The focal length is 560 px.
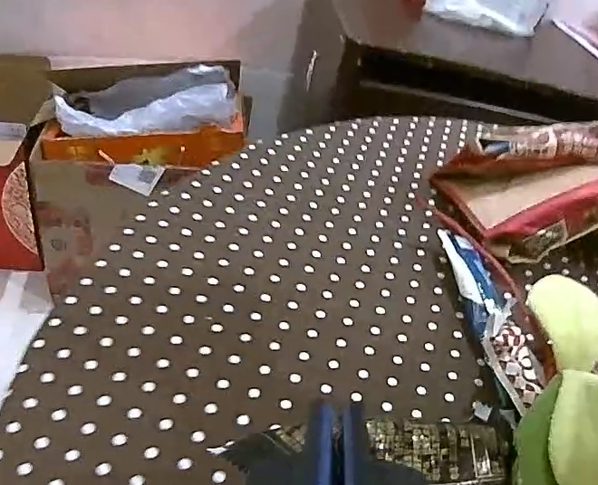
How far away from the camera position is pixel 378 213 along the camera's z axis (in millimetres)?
288

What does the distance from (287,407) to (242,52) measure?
3.295ft

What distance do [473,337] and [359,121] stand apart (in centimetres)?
17.8

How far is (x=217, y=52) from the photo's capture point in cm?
108.4

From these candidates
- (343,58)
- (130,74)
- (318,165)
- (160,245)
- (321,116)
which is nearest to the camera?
(160,245)

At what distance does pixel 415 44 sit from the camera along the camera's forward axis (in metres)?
0.715

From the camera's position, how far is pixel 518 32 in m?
0.868

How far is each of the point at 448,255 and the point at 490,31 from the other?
0.744 m

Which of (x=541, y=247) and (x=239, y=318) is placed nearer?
(x=239, y=318)

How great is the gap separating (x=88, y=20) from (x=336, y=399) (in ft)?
3.426

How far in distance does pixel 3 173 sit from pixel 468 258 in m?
0.954

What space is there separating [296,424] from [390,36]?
645mm

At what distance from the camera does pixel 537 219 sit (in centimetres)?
25.9

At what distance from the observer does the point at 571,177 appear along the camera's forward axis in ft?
0.892

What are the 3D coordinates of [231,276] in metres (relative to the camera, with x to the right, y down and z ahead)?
(-0.029, 0.014, 0.237)

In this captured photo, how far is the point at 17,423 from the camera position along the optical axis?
0.166m

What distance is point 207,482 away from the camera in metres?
0.165

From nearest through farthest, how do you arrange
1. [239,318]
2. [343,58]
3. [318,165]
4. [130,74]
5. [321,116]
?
[239,318], [318,165], [343,58], [321,116], [130,74]

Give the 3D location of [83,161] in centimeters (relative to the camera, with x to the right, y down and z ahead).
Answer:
(-35.7, -13.8, 88.0)

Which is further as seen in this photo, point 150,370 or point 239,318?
point 239,318

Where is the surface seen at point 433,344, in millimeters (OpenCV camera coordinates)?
(56, 42, 226)

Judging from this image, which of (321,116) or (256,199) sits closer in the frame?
(256,199)

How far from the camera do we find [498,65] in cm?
73.5
